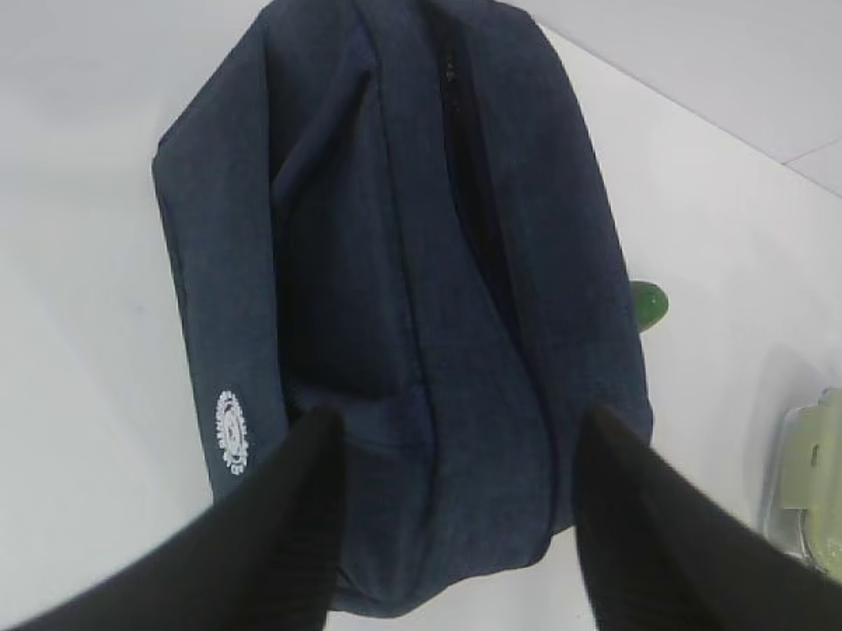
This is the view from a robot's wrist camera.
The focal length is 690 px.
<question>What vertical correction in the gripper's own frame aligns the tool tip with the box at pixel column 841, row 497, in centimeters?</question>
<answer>21.2cm down</answer>
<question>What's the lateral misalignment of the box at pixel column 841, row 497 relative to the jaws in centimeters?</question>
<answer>24.2cm to the right</answer>
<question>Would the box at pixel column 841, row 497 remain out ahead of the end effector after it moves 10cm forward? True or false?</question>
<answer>true</answer>
